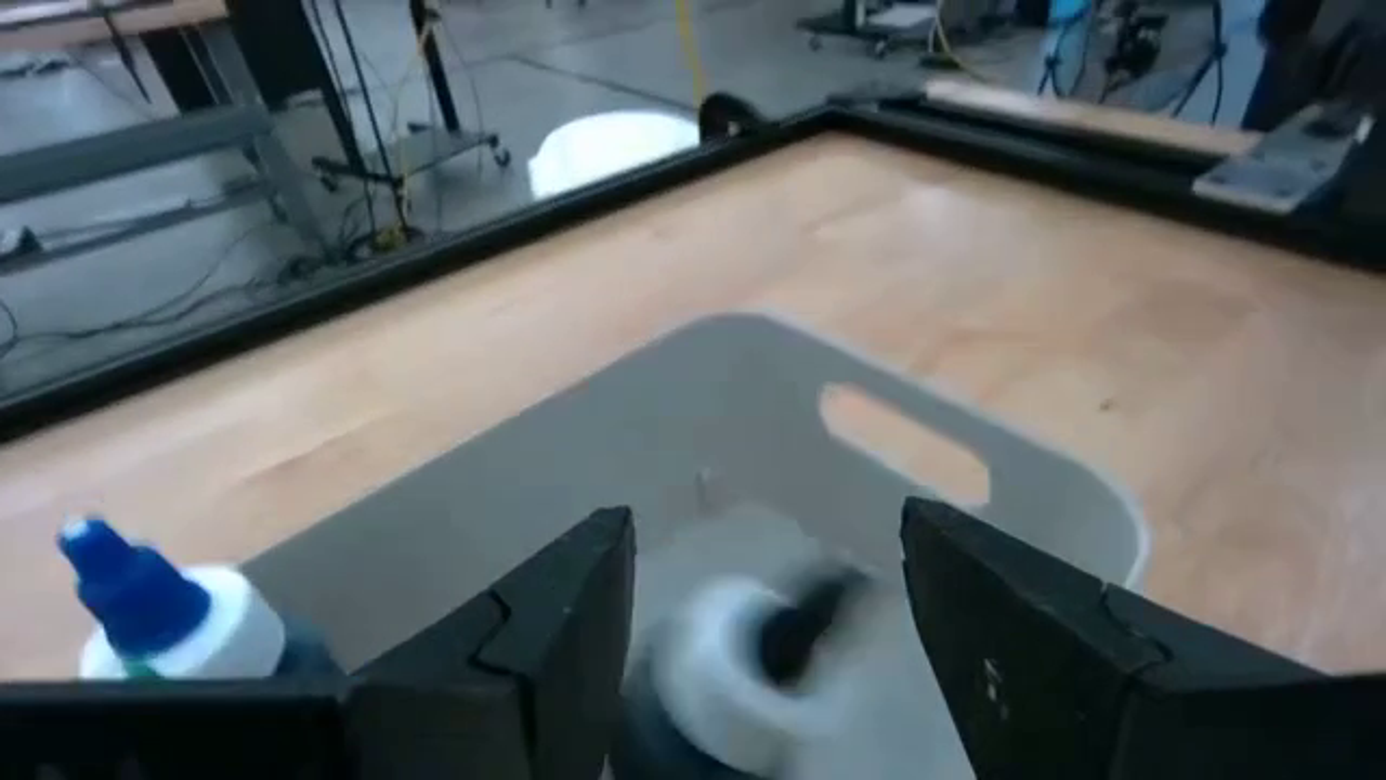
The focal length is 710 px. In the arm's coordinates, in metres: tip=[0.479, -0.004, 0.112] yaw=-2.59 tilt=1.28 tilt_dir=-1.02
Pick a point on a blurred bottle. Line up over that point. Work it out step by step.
Blurred bottle: at (737, 638)
Going straight down, the gripper lands at: (749, 741)
Offset right in the picture ~ -0.003 m
Offset up in the picture ~ 0.020 m
Picture right, in the arm's axes = (cos(yaw), sin(yaw)) = (cos(-2.59), sin(-2.59)) = (-0.852, -0.524)
Picture up, in the arm's axes = (-sin(yaw), cos(yaw)) = (0.524, -0.852)
Move = offset right * picture right + offset up * picture up = -0.003 * (-0.852, -0.524) + 0.020 * (0.524, -0.852) = (0.013, -0.015) m
Target = tip + move = (0.479, -0.004) + (0.013, -0.015) = (0.492, -0.019) m
Distance to move = sqrt(0.013**2 + (-0.015)**2) = 0.01985 m
Lined up to begin with (within 0.02 m)? 0.01985 < 0.02, so yes
